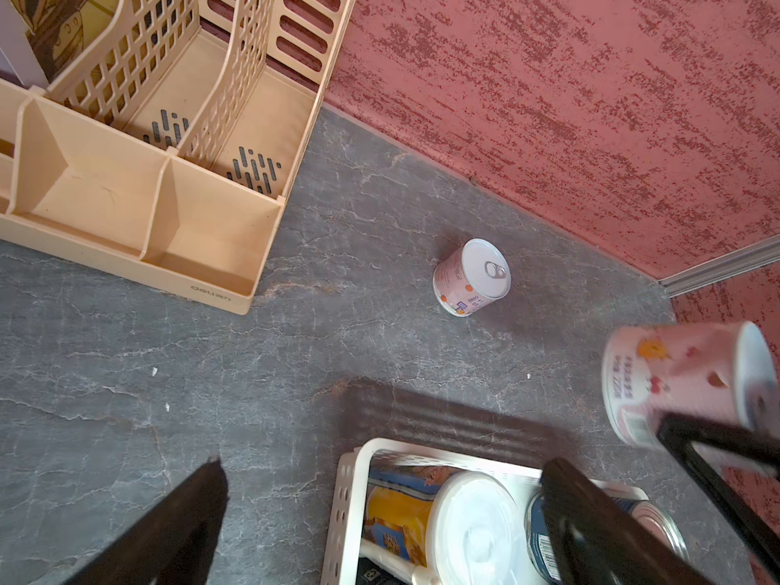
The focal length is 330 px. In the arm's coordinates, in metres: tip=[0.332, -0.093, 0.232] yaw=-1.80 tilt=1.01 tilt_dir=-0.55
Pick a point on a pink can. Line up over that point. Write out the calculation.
Pink can: at (688, 379)
Spot straight below the gripper: (263, 468)
Error right in the image: about 0.174 m
Error up in the image: about 0.039 m
Image right, in the arm's axes = (cos(yaw), sin(yaw)) = (cos(-1.80), sin(-1.80)) = (-0.227, -0.974)
Image up, in the arm's axes = (-sin(yaw), cos(yaw)) = (0.974, -0.227)
Move = error right * image right + error up * image up = 0.174 * (-0.227, -0.974) + 0.039 * (0.974, -0.227) = (-0.002, -0.178) m
Target = tip + move = (0.332, -0.093) + (-0.002, -0.178) = (0.330, -0.271) m
Distance to move = sqrt((-0.002)^2 + (-0.178)^2) = 0.178 m
Lined up to begin with (within 0.02 m)? 0.178 >= 0.02, so no
